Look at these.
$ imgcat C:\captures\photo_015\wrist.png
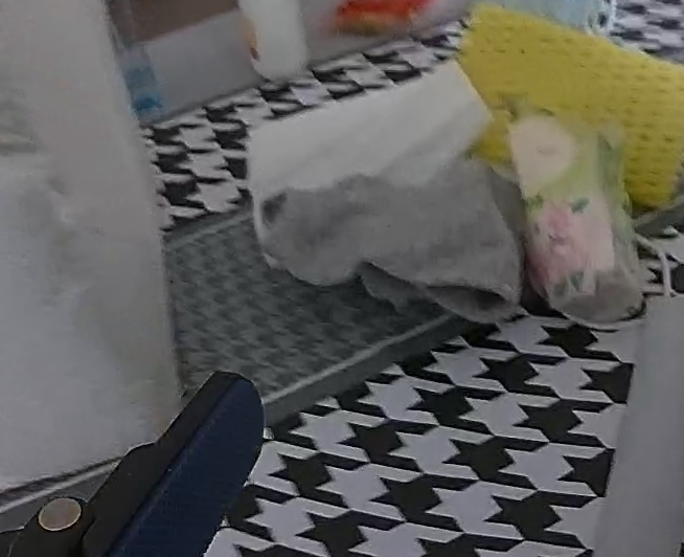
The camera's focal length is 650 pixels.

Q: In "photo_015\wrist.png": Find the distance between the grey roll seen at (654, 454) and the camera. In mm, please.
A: Estimated at 159mm.
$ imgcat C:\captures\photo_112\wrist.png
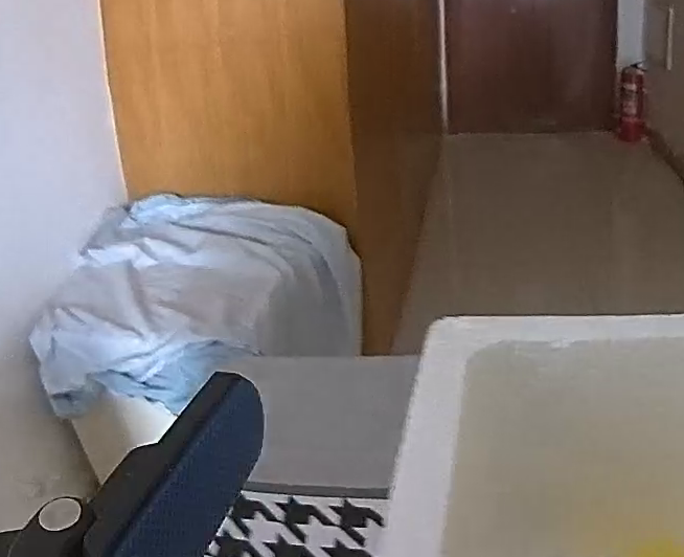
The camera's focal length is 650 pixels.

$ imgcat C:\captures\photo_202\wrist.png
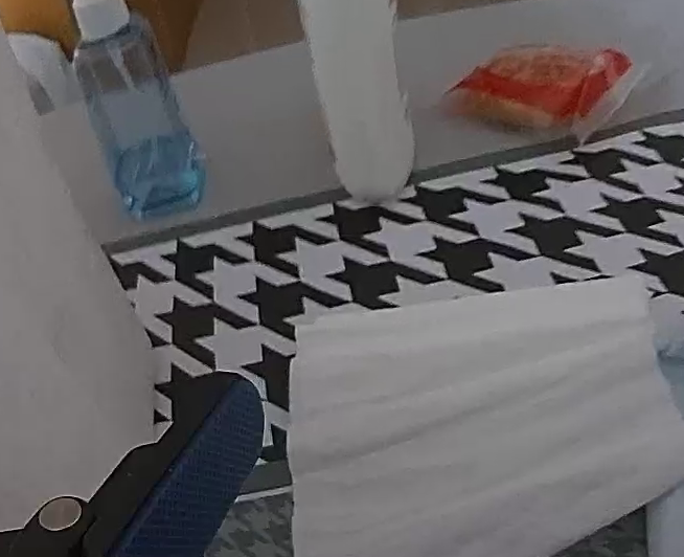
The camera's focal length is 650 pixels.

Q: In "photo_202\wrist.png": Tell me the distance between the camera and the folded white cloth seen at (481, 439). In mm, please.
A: About 179mm.
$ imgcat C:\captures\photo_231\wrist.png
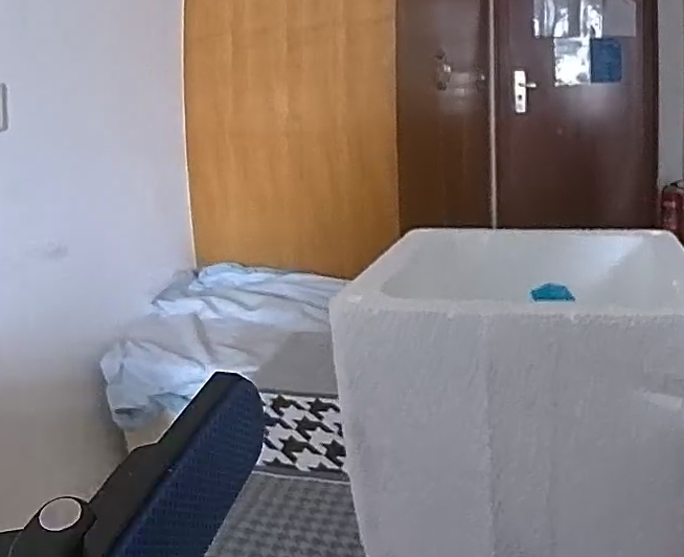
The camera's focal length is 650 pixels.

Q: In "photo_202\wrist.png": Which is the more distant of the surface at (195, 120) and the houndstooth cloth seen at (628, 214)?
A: The surface at (195, 120) is the farther one.
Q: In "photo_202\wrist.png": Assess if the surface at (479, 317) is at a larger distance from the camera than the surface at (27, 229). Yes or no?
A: Yes.
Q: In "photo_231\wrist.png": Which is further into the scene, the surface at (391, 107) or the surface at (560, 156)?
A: The surface at (560, 156) is the farther one.
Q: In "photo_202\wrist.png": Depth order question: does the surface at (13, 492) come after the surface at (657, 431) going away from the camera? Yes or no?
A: No.
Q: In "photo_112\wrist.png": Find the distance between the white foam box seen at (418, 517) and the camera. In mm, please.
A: 173mm or so.
